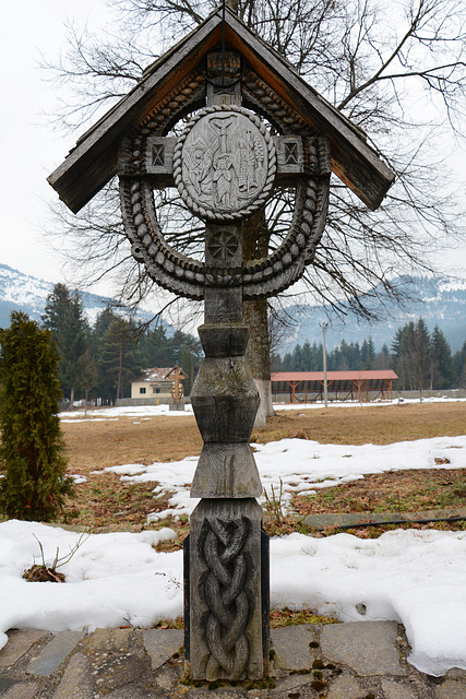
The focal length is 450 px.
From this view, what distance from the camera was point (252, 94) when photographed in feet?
8.59

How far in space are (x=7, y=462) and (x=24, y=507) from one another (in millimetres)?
470

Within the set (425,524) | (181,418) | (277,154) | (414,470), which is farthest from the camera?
(181,418)

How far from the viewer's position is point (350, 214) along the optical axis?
1155 centimetres

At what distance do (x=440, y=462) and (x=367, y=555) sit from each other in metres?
3.76

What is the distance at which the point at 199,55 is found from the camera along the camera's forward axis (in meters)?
2.54

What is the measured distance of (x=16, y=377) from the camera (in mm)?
4441

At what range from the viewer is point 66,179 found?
2553 millimetres

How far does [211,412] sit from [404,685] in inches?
56.7

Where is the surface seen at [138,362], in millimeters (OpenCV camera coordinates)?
(-11794, 1559, 56500)

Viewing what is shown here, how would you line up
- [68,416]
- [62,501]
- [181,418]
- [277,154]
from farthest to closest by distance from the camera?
[68,416], [181,418], [62,501], [277,154]

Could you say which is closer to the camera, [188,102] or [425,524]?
[188,102]

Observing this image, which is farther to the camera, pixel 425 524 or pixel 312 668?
pixel 425 524

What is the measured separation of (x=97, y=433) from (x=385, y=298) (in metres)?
10.7

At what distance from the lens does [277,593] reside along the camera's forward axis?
2.72 metres

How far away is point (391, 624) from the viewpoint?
2381mm

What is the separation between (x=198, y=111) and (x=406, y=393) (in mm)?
50171

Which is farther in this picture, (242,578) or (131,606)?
(131,606)

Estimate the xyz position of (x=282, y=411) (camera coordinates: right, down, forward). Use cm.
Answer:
(254, 318, 2348)

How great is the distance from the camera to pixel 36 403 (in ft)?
14.7

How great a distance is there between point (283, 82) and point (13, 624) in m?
3.28

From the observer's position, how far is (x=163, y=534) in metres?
4.11

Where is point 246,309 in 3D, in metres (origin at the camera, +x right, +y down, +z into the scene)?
(0.35, -1.08, 12.30)
